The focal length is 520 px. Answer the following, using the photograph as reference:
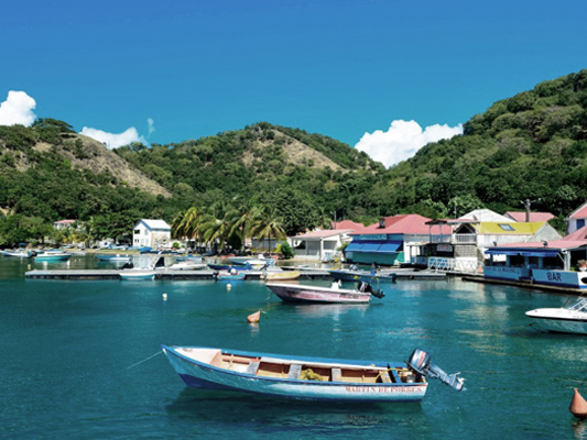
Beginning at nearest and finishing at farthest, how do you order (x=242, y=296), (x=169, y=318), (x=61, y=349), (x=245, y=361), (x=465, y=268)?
1. (x=245, y=361)
2. (x=61, y=349)
3. (x=169, y=318)
4. (x=242, y=296)
5. (x=465, y=268)

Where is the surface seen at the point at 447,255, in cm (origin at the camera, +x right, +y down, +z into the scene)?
(2046, 477, 6897)

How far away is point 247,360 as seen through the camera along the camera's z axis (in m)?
20.4

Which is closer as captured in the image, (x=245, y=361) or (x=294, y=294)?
(x=245, y=361)

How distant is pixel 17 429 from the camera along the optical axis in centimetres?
1673

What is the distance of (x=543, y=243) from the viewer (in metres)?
52.2

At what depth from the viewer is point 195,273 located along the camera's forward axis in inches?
2546

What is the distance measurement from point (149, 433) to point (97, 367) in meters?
8.29

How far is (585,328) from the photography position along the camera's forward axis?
2934 cm

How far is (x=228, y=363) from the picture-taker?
66.5 ft

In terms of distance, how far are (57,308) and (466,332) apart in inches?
1203

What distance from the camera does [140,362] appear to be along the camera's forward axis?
80.5ft

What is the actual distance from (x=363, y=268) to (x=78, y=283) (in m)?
36.8

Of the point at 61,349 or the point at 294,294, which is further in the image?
the point at 294,294

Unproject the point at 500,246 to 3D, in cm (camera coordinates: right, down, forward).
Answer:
(2270, 297, 5701)

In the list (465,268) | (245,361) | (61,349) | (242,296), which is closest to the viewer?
(245,361)

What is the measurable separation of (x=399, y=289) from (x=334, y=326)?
2102cm

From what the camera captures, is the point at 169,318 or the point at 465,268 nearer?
the point at 169,318

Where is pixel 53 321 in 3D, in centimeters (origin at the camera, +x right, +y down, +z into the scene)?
(-1628, 692, 3503)

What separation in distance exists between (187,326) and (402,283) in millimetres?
31835

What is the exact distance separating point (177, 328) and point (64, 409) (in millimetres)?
14330

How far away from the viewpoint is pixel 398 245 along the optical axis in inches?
2979

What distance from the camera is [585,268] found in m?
46.3
